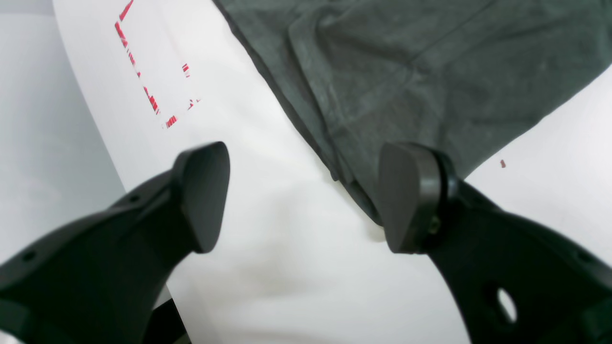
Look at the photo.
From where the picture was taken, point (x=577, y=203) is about 14.5 centimeters away.
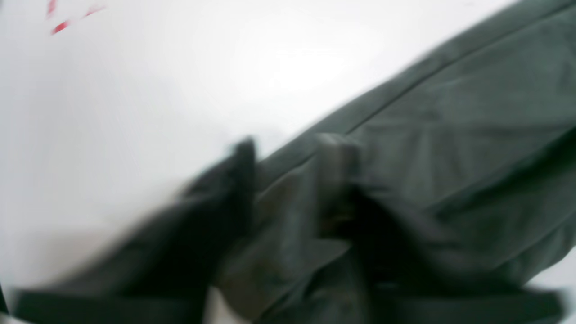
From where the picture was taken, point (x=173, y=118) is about 20.4 centimeters away.
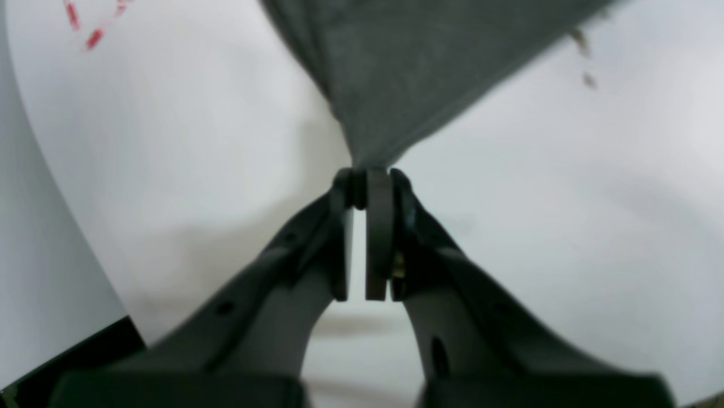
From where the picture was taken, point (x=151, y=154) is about 25.1 centimeters away.
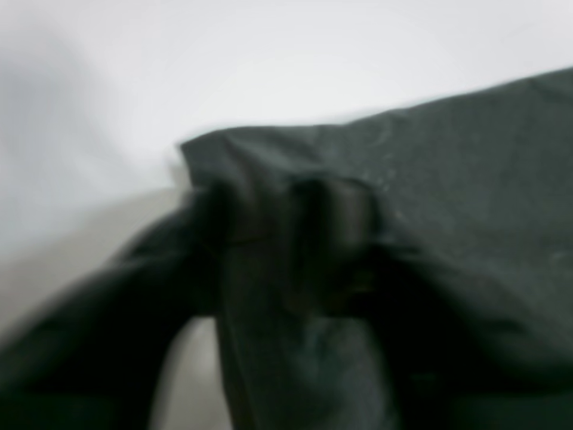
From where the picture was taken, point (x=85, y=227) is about 13.1 centimeters away.
